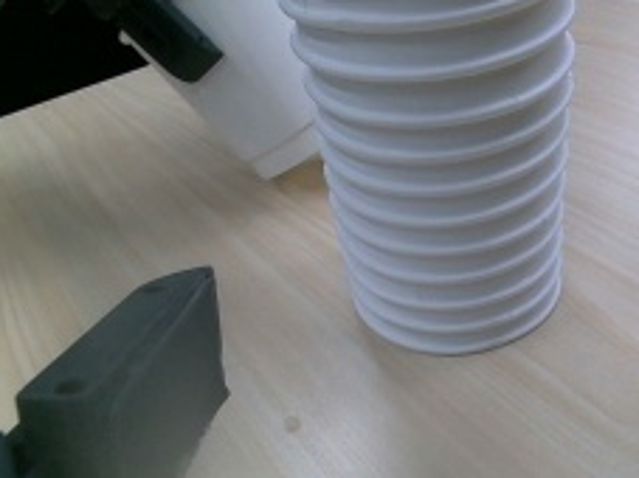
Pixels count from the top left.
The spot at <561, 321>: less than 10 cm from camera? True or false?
False

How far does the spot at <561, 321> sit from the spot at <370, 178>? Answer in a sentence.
As the crow flies, the spot at <370, 178> to the spot at <561, 321> is 9.7 cm.

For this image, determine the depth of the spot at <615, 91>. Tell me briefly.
The spot at <615, 91> sits 36.2 cm from the camera.

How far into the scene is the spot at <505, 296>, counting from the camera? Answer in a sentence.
The spot at <505, 296> appears at a camera distance of 20.6 cm.

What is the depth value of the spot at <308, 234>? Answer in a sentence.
The photo places the spot at <308, 234> at a depth of 30.3 cm.

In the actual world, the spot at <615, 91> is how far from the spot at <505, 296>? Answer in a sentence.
The straight-line distance between the spot at <615, 91> and the spot at <505, 296> is 22.5 cm.

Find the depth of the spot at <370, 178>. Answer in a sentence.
The distance between the camera and the spot at <370, 178> comes out to 19.0 cm.

